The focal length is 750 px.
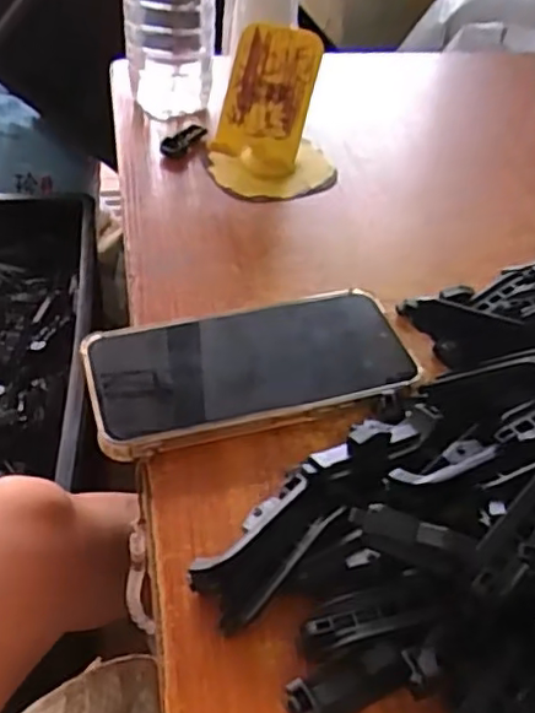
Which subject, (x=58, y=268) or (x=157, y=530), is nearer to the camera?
(x=157, y=530)

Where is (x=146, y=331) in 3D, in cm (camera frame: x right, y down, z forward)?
(-6.5, -1.3, 40.2)

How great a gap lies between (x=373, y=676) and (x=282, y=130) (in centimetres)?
36.2

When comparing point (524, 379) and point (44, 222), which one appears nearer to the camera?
point (524, 379)

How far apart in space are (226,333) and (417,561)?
0.169 meters

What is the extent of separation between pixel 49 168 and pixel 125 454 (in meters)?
0.856

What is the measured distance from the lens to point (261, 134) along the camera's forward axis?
0.514 meters

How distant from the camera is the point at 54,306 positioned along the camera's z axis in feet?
3.035

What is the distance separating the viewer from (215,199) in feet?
1.706

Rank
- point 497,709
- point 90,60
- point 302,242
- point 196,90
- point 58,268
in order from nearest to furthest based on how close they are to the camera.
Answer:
point 497,709 < point 302,242 < point 196,90 < point 90,60 < point 58,268

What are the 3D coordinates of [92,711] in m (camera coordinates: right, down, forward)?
(-0.075, 0.152, 0.315)

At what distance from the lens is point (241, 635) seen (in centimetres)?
29.4

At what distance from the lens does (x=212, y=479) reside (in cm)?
34.8

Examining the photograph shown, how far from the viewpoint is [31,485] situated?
0.436 meters

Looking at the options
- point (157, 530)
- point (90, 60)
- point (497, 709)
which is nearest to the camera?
point (497, 709)

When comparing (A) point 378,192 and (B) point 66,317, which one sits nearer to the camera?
(A) point 378,192

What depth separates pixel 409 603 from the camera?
0.942 ft

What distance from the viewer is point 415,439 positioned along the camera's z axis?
346mm

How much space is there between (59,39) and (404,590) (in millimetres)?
821

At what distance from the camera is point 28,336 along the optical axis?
0.886m

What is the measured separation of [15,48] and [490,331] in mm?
765

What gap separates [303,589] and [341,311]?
17.3 cm

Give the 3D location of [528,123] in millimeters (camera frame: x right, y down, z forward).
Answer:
(229, -205, 666)
